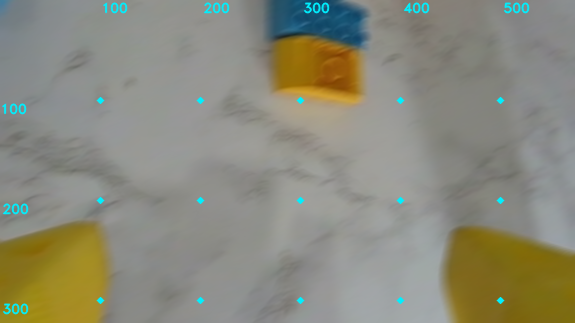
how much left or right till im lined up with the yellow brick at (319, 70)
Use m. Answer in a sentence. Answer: The sideways correction needed to align the end effector with the yellow brick at (319, 70) is 0.024 metres right.
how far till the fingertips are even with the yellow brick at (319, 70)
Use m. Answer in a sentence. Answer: For the fingertips to be even with the yellow brick at (319, 70), the arm must advance 0.203 metres.
